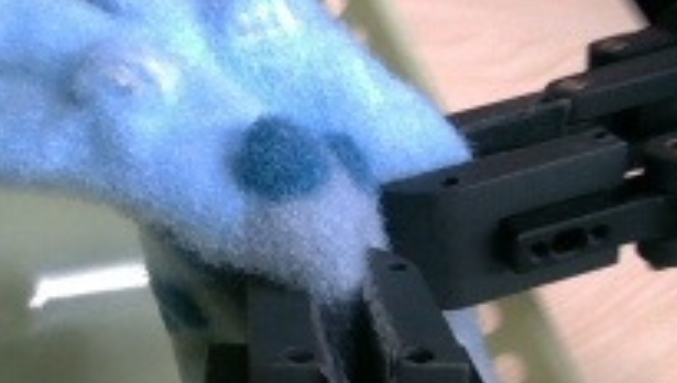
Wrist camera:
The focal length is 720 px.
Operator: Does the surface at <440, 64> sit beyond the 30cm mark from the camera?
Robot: yep
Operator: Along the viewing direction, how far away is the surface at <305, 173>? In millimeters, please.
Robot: It's 99mm away.
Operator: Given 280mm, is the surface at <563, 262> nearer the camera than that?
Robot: yep
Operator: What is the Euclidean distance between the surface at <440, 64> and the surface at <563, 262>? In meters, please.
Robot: approx 0.316m
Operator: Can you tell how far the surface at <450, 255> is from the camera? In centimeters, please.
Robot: That's 12.3cm.
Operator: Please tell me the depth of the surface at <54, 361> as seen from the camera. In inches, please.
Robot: Estimated at 7.5in.
